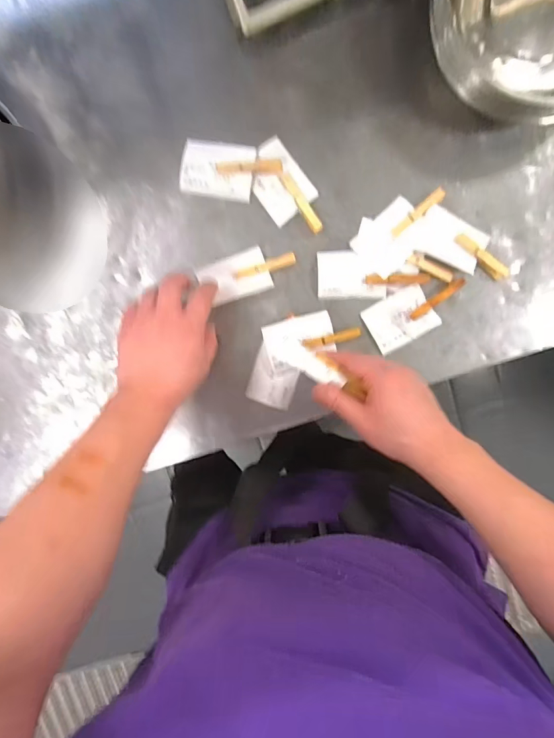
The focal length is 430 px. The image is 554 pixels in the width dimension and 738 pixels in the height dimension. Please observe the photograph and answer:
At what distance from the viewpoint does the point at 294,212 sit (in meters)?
0.48

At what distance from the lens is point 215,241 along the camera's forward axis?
49.4 centimetres

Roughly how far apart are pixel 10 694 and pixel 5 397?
358mm

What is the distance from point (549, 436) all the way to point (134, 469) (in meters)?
1.44

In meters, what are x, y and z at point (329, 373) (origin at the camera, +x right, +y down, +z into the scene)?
(0.050, 0.005, 0.418)

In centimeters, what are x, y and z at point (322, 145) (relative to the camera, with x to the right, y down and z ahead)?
(5.0, -24.8, 48.0)

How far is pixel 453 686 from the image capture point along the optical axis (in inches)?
8.50

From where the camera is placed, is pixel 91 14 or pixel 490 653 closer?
pixel 490 653

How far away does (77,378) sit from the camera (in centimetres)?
50.8

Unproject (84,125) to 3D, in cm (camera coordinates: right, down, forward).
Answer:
(-21.0, -26.6, 47.3)

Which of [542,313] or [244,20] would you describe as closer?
[244,20]

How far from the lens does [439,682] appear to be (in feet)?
0.71

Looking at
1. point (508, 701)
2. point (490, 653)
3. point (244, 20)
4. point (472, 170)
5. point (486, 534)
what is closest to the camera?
point (508, 701)

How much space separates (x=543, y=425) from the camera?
1393 mm

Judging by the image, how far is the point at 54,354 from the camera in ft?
1.66

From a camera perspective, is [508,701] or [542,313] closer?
[508,701]

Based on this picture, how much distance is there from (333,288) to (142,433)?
26.3 cm

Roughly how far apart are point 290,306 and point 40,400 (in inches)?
12.48

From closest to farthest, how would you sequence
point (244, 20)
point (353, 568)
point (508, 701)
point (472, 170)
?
point (508, 701)
point (353, 568)
point (244, 20)
point (472, 170)

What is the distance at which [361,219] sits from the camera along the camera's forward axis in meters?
0.49

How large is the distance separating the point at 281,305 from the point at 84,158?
27.0 cm

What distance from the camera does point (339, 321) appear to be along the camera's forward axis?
50.0 centimetres

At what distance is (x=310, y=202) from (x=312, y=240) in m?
0.04
